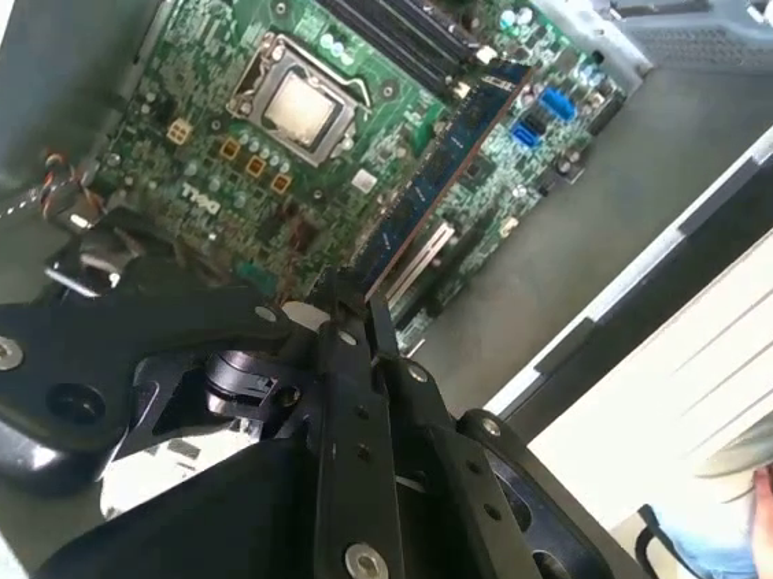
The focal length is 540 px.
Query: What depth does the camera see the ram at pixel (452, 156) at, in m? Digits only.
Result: 0.143
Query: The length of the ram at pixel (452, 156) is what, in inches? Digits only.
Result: 2.7
